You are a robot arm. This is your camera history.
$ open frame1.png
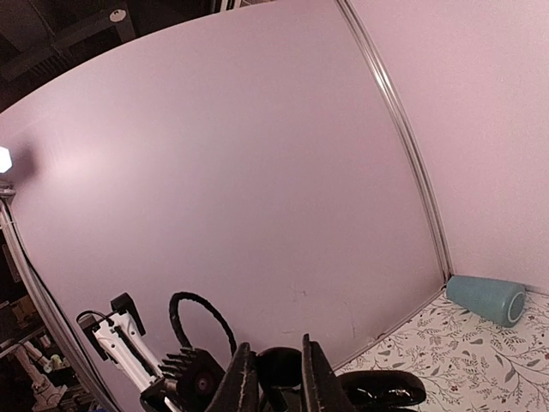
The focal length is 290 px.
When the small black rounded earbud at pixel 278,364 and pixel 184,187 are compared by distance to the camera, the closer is the small black rounded earbud at pixel 278,364.
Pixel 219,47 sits 62.6 centimeters from the camera.
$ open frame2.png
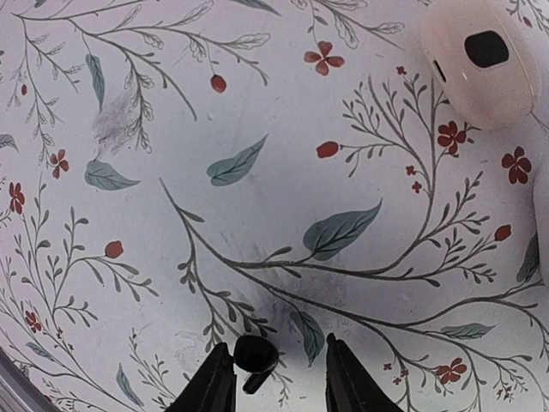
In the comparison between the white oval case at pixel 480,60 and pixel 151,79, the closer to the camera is the white oval case at pixel 480,60.
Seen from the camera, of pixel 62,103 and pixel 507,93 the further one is pixel 62,103.
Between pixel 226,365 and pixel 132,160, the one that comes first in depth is pixel 226,365.
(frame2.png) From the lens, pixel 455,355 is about 10.2 centimeters away.
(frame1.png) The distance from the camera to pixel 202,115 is 62.2 centimeters.
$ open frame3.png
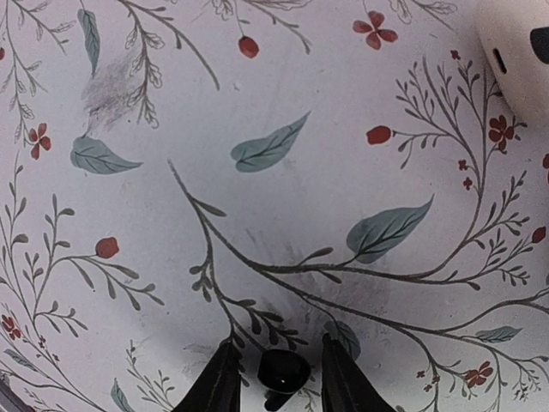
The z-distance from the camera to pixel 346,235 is 8.9 centimeters.
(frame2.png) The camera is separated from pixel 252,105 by 10.5 centimeters.
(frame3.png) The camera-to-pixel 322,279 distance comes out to 9.1 centimeters.
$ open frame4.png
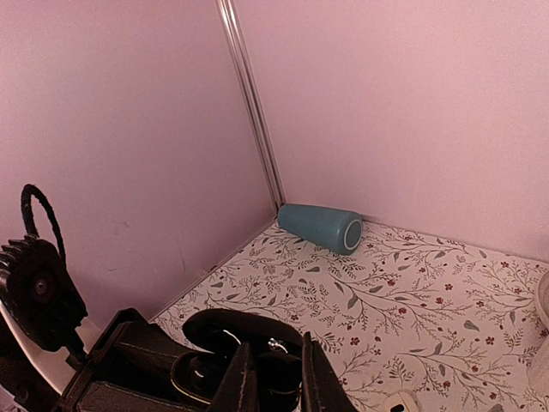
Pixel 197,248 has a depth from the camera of 74.9 centimeters.
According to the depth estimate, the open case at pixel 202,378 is 9.7 centimeters from the camera.
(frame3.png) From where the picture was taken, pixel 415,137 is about 8.4 centimeters away.
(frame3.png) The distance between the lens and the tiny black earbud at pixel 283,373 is 9.0 centimeters.
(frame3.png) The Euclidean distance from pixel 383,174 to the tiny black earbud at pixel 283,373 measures 7.5 centimeters.
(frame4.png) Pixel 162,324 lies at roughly 58.0 centimeters from the camera.
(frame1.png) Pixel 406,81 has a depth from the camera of 67.6 centimeters.
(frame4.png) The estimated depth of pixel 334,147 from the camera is 69.0 centimeters.
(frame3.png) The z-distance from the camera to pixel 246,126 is 8.6 centimeters.
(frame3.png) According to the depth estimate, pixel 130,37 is 8.4 centimeters from the camera.
